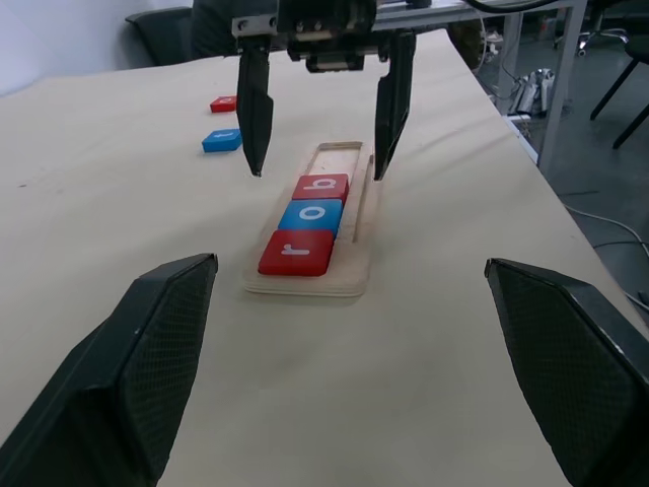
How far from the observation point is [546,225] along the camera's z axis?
22.4 centimetres

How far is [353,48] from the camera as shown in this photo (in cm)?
21.4

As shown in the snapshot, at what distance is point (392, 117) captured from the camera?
0.654 ft

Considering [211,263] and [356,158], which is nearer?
[211,263]

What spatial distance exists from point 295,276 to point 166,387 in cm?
13.4

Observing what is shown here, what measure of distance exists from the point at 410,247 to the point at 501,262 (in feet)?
0.41

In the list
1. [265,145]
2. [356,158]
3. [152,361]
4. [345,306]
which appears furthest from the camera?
[356,158]

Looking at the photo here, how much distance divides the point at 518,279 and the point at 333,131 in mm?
317

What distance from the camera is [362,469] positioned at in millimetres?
117

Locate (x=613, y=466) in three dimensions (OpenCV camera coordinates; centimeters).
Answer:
(4.5, 3.5, 6.1)

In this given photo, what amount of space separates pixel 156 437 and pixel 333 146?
30.2 centimetres

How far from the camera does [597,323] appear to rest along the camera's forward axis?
0.212 feet

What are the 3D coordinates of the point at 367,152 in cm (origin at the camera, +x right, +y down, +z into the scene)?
(3.6, -7.5, 32.4)

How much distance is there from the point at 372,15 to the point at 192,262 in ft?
0.56

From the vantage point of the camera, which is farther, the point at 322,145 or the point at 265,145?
the point at 322,145

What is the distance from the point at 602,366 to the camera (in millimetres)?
62

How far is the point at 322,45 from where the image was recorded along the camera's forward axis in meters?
0.21

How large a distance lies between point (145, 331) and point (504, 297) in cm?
7.9

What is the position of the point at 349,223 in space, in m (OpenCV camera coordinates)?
(0.015, -0.012, 0.236)

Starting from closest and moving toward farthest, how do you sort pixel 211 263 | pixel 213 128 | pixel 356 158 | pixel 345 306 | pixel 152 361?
pixel 152 361
pixel 211 263
pixel 345 306
pixel 356 158
pixel 213 128

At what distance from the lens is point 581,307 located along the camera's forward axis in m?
0.07

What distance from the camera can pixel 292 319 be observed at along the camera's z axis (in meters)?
0.19

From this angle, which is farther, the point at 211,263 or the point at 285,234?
the point at 285,234
